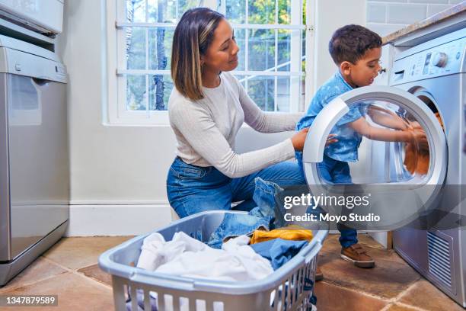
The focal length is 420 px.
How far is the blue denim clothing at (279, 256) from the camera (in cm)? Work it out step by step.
Endpoints: (257, 253), (308, 241)
Physical size: about 14.0 cm
Size in the image = sqrt((308 - 257)^2 + (253 - 241)^2) = 52 px
Distance = focal length * physical size / size in the image = 420 * 14.0 / 52 = 113.1 cm
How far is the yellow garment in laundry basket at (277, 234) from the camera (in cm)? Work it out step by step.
Endpoints: (250, 236), (312, 233)
Physical size: about 18.6 cm
Size in the image = sqrt((312 - 250)^2 + (236 - 233)^2) = 62 px
Distance = focal length * physical size / size in the image = 420 * 18.6 / 62 = 126.0 cm
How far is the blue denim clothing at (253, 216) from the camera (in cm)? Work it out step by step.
Endpoints: (274, 182), (219, 248)
Physical size: about 27.8 cm
Size in the image = sqrt((274 - 219)^2 + (248 - 182)^2) = 86 px
Distance = focal length * physical size / size in the image = 420 * 27.8 / 86 = 135.8 cm
